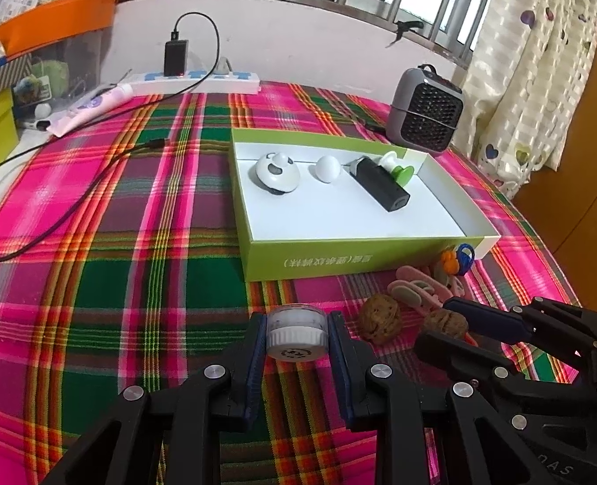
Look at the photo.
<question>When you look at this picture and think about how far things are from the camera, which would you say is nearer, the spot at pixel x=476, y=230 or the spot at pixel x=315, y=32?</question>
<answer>the spot at pixel x=476, y=230</answer>
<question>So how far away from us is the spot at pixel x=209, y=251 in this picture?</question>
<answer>0.174 metres</answer>
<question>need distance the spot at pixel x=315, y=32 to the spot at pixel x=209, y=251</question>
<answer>0.585 metres</answer>
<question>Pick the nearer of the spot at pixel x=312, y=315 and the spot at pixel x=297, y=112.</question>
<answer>the spot at pixel x=312, y=315</answer>
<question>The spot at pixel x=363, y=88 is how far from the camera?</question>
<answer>0.609 metres</answer>
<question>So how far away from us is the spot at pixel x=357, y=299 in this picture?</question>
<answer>0.175 metres</answer>
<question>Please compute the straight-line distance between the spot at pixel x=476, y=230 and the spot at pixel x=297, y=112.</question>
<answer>0.304 metres</answer>
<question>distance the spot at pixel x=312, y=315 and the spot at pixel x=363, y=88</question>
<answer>0.678 metres</answer>
